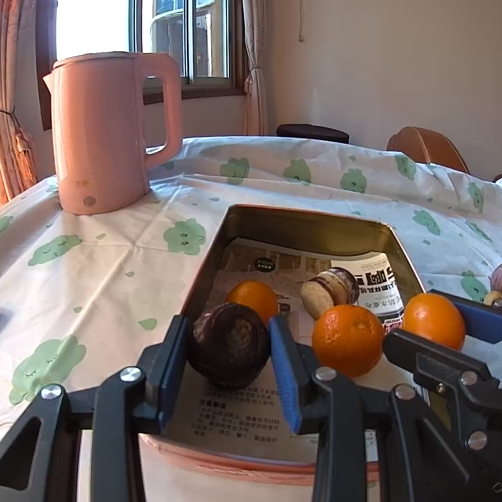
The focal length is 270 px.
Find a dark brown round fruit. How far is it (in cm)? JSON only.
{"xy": [229, 342], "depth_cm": 10.7}
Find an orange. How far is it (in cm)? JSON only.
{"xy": [347, 334], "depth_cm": 13.1}
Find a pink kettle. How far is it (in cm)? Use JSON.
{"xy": [102, 160], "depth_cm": 29.8}
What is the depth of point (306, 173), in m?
0.389
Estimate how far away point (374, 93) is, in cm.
180.7
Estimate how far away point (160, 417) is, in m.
0.066
